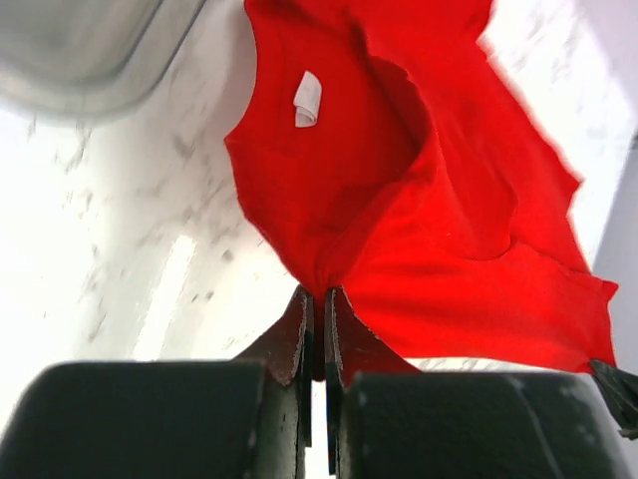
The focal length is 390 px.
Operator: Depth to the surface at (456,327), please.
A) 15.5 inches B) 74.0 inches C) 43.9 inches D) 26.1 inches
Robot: A
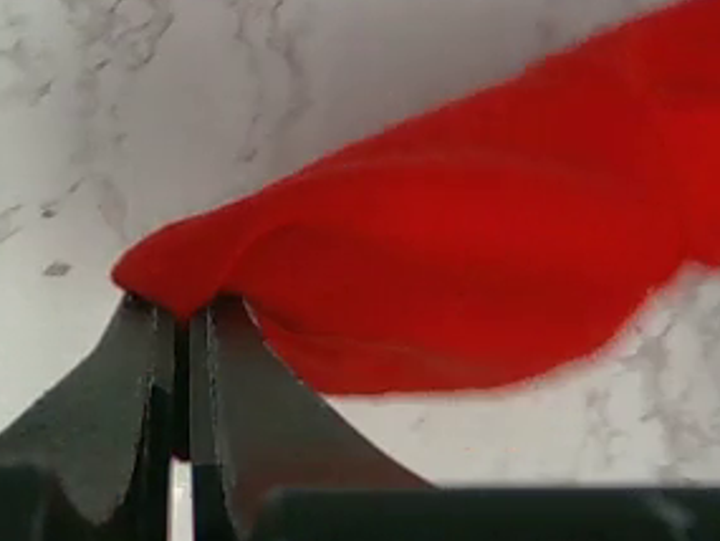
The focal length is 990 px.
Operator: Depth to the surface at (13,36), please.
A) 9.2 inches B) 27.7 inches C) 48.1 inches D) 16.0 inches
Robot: D
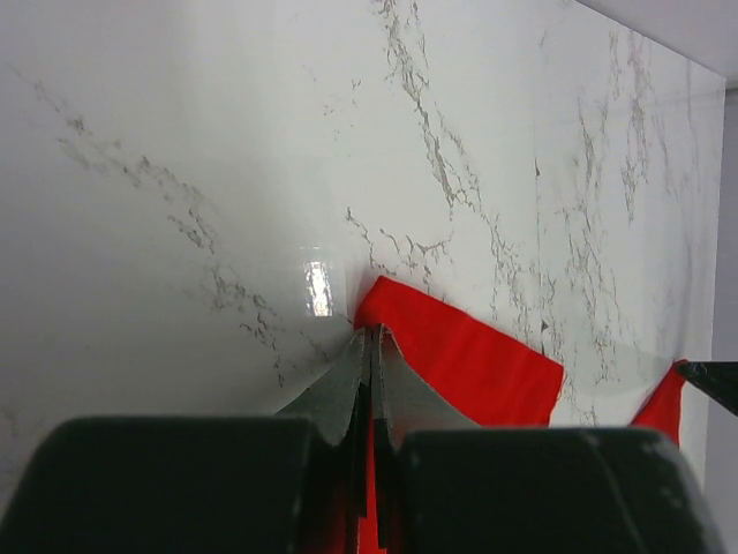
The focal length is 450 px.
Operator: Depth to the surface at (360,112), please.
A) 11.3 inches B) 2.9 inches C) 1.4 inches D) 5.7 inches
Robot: D
